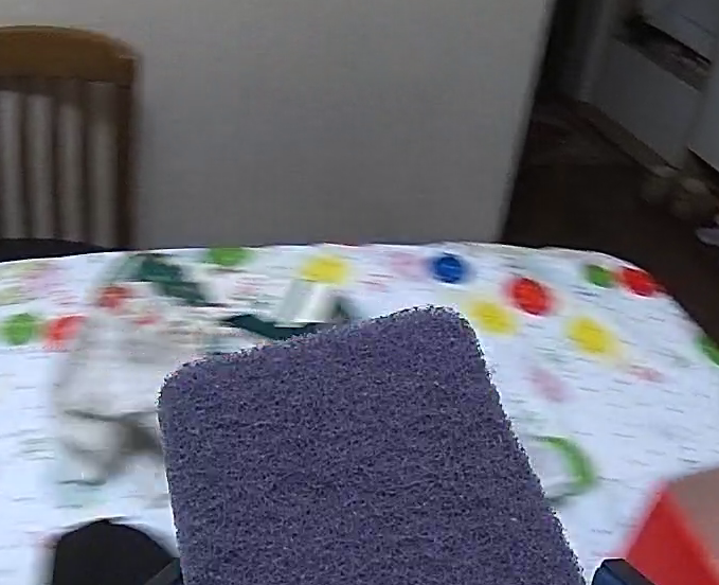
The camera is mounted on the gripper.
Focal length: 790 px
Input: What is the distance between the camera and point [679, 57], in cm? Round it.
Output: about 277 cm
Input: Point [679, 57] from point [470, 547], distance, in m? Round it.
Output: about 3.06 m
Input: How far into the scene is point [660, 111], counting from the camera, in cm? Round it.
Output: about 285 cm
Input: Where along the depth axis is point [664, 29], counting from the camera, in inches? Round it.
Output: about 113 in
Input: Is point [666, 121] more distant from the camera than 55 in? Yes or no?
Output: yes
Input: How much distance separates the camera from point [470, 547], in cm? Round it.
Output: about 11 cm
